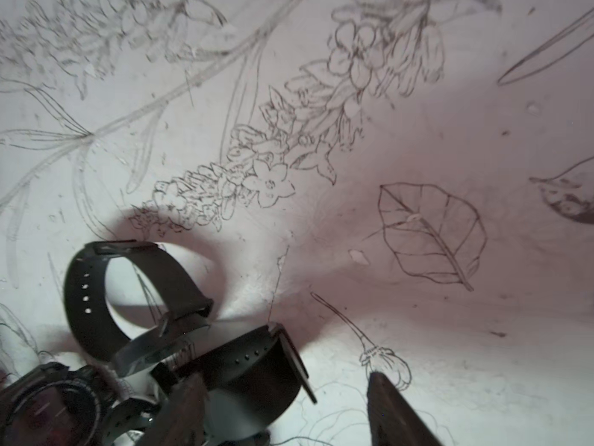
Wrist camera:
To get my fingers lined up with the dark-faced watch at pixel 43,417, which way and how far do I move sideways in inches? 4.9 inches to the left.
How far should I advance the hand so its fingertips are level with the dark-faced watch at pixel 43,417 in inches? 1.1 inches.
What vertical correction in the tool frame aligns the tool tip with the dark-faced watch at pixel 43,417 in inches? 2.3 inches down.
